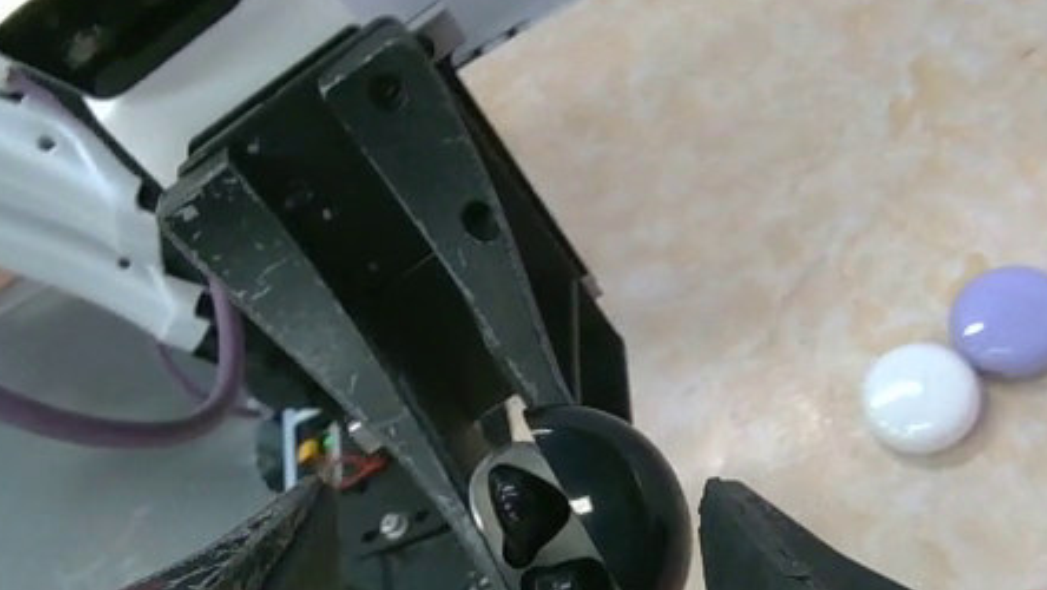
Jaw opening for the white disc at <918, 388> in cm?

4.6cm

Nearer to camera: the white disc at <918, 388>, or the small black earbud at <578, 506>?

the small black earbud

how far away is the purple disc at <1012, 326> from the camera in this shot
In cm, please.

38.4cm

